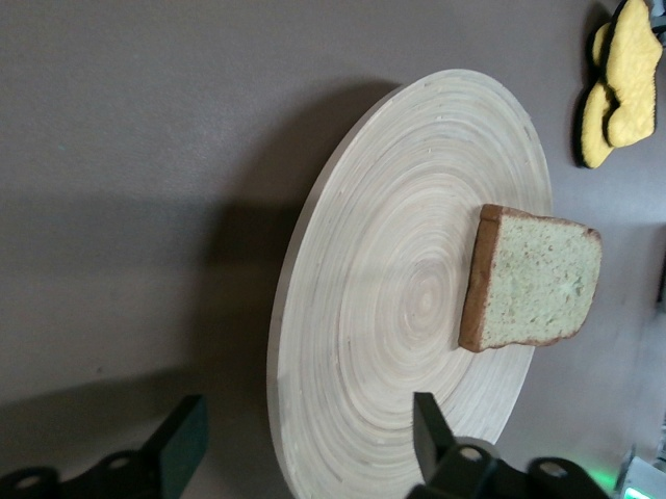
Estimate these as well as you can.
If the robot kept only the left half of the image, would the bread located at (535, 264) still be visible?
no
If only the right half of the picture were kept, would the bread located at (535, 264) be cropped out?
no
